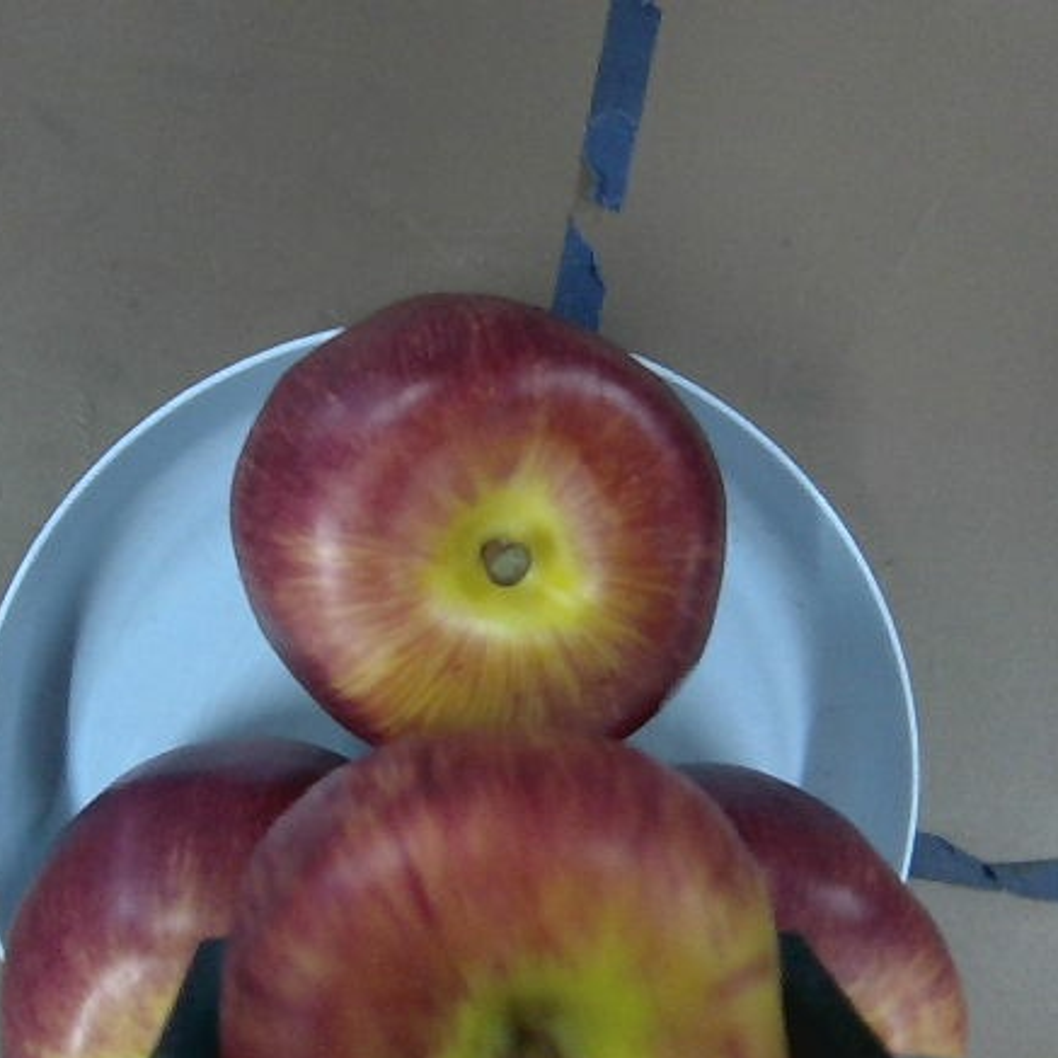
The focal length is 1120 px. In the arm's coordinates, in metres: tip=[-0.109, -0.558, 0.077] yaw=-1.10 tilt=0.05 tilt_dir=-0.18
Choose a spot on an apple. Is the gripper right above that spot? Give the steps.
Apple: at (507, 993)
Spot straight below the gripper: (463, 834)
Error right in the image ≈ -0.003 m
Error up in the image ≈ 0.020 m, after correcting for the viewing angle (in raw pixels, the point is below the landing spot)
Image right, in the arm's axes = (cos(yaw), sin(yaw)) = (cos(-1.10), sin(-1.10)) = (0.454, -0.891)
Image up, in the arm's axes = (-sin(yaw), cos(yaw)) = (0.891, 0.454)
Move = error right * image right + error up * image up = -0.003 * (0.454, -0.891) + 0.020 * (0.891, 0.454) = (0.016, 0.012) m
Target = tip + move = (-0.109, -0.558) + (0.016, 0.012) = (-0.093, -0.546) m
Distance to move = sqrt(0.016^2 + 0.012^2) = 0.02000 m
Lined up (within 0.02 m)? 0.02000 >= 0.02, so no
